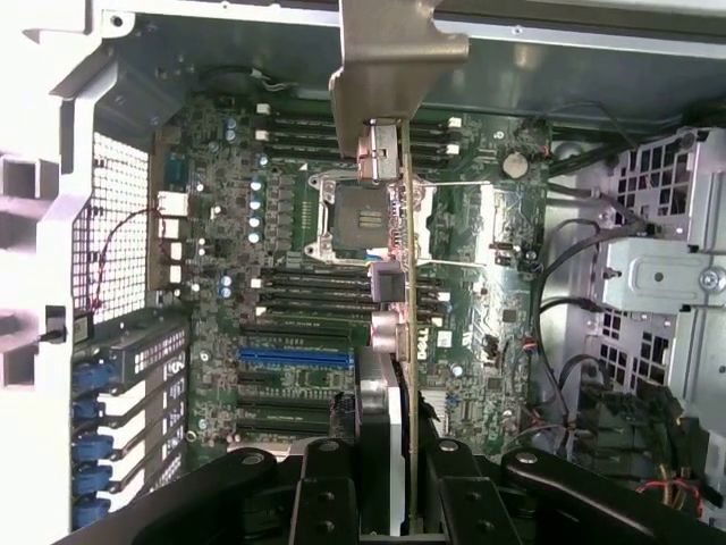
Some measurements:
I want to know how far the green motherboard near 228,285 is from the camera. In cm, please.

Seen from the camera, the green motherboard near 228,285 lies at a depth of 35.9cm.

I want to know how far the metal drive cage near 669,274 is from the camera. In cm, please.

Seen from the camera, the metal drive cage near 669,274 lies at a depth of 28.7cm.

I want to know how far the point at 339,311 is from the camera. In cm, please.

Seen from the camera, the point at 339,311 lies at a depth of 36.5cm.

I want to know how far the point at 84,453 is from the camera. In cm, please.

Seen from the camera, the point at 84,453 lies at a depth of 24.7cm.

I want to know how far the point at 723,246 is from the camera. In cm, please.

Seen from the camera, the point at 723,246 lies at a depth of 28.8cm.

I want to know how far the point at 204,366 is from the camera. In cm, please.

Seen from the camera, the point at 204,366 lies at a depth of 37.1cm.

